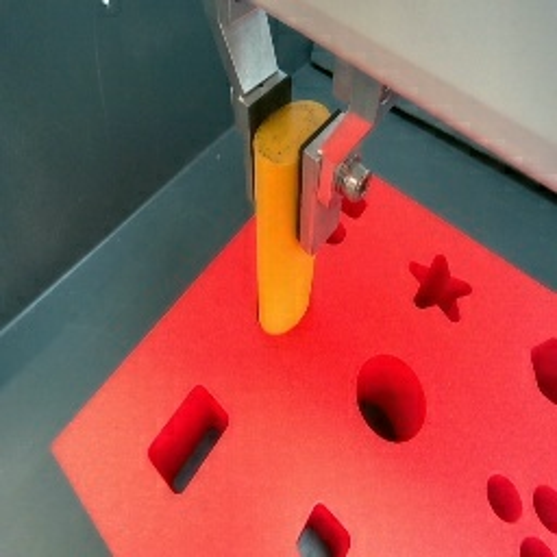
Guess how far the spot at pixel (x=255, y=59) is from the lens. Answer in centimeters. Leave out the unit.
12.2
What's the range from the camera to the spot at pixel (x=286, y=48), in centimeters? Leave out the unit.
38.6
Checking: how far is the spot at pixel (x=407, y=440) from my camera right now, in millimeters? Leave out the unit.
171
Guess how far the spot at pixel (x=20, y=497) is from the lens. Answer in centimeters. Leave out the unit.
19.3
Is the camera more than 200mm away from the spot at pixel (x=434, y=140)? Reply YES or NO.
YES
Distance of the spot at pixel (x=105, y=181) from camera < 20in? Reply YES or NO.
YES
